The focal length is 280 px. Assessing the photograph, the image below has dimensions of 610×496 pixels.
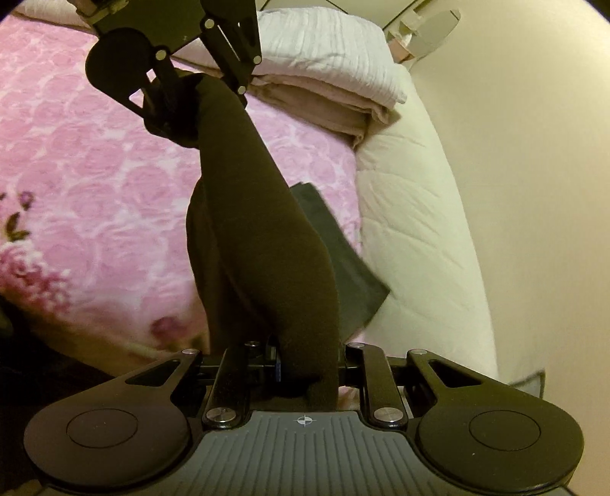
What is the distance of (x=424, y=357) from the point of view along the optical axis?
0.084 meters

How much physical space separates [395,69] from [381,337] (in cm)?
90.1

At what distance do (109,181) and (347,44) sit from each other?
86.8 centimetres

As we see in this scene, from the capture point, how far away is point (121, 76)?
145mm

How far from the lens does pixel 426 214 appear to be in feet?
2.258

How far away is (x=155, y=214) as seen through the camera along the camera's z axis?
50.0 centimetres

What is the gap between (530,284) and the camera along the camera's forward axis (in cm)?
51.5

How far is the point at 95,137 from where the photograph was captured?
19.11 inches

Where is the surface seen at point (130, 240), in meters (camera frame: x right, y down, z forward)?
(-0.291, -0.038, 0.451)

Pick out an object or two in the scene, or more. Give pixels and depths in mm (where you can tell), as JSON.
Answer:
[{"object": "garment", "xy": [259, 229]}, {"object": "pink floral bedspread", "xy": [95, 172], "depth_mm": 461}]

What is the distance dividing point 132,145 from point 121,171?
8.6 centimetres

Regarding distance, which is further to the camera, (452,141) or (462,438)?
(452,141)

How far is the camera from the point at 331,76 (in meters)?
0.721

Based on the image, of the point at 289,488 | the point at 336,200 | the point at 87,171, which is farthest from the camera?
the point at 336,200

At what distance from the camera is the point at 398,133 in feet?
2.705

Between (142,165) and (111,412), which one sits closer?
(111,412)

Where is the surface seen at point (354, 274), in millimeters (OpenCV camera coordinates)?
(125, 26, 563)

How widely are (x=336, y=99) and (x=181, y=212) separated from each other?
2.007 feet
